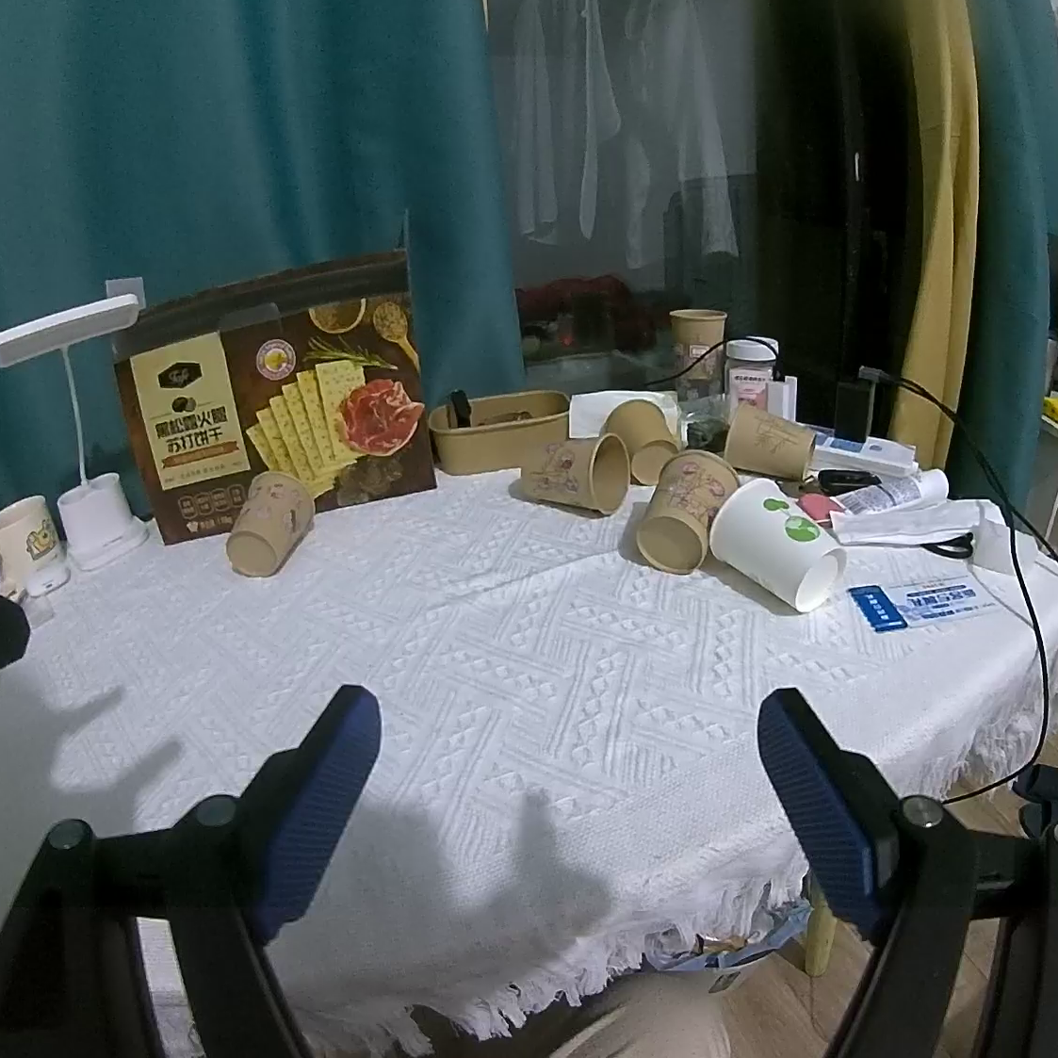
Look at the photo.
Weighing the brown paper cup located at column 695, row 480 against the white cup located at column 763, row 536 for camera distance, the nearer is the white cup.
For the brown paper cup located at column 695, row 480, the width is 1.9 in.
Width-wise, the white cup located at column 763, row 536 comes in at 2.3 in.
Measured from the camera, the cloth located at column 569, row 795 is 10.6 in away.
